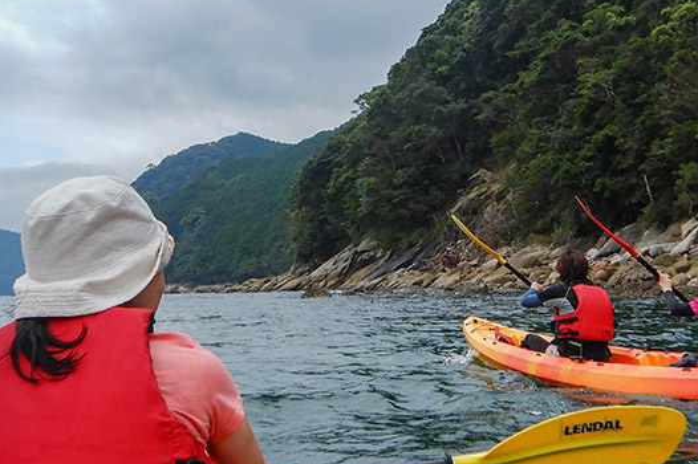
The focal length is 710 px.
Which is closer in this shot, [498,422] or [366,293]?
[498,422]

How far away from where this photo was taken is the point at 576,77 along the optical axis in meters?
35.3

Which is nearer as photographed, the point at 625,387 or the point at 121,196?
the point at 121,196

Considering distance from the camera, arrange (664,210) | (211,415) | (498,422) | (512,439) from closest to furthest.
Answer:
1. (211,415)
2. (512,439)
3. (498,422)
4. (664,210)

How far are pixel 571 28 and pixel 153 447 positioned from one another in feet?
123

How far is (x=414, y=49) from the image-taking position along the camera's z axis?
53.8 meters

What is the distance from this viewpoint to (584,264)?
7342 millimetres

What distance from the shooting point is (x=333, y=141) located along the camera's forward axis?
63.8m

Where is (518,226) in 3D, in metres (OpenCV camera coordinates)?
(8.69, -0.36, 36.12)

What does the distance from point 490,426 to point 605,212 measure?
27547 mm

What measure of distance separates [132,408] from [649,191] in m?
27.9

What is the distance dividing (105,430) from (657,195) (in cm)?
2816

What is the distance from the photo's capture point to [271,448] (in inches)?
214

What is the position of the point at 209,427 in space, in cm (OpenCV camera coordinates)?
(-34, 47, 178)

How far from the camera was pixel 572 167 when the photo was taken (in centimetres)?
3092

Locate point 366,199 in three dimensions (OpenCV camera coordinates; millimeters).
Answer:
(1231, -2238, 47195)

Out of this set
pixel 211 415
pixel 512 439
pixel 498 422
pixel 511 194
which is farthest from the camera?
pixel 511 194

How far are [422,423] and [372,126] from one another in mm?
44947

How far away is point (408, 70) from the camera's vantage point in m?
53.2

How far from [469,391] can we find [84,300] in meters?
5.97

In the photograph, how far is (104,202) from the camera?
1.85 m

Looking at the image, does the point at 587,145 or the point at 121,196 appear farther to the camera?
the point at 587,145

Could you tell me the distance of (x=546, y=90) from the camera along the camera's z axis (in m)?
36.7
